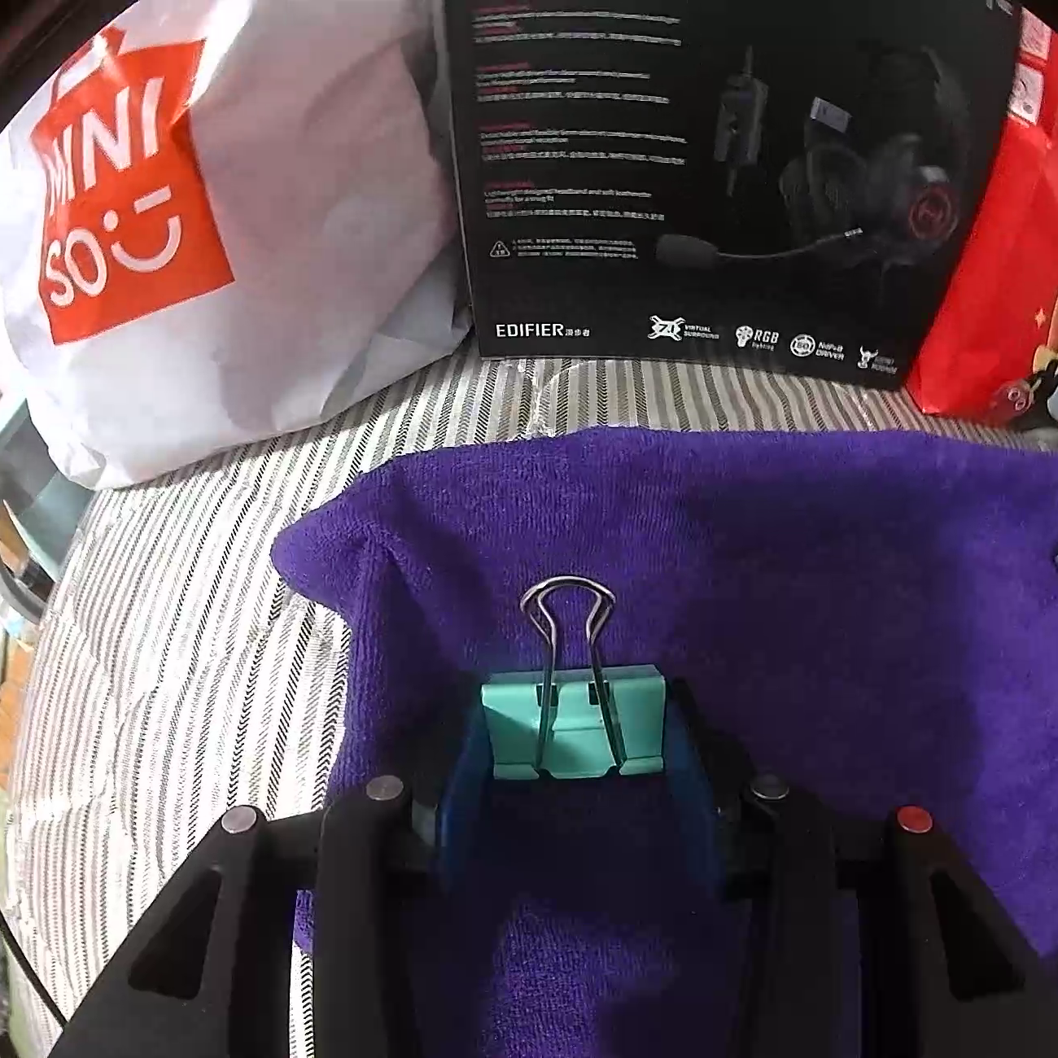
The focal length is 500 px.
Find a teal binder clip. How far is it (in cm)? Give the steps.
Location: (575, 721)
Edges: (489, 678), (662, 676)
Size in the image = √((662 - 489)² + (678 - 676)²) = 173 px
Actual size ≈ 4.1 cm
Depth = focal length · actual size / size in the image = 500 · 4.1 / 173 = 11.8 cm
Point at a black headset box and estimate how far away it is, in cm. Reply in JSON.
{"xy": [738, 181], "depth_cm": 13.3}
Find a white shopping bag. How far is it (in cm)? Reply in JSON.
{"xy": [227, 218], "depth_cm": 8.5}
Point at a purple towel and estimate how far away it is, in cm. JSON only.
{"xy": [860, 604], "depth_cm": 14.0}
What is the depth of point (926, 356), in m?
0.185
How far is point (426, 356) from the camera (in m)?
0.193
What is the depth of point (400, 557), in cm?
11.7
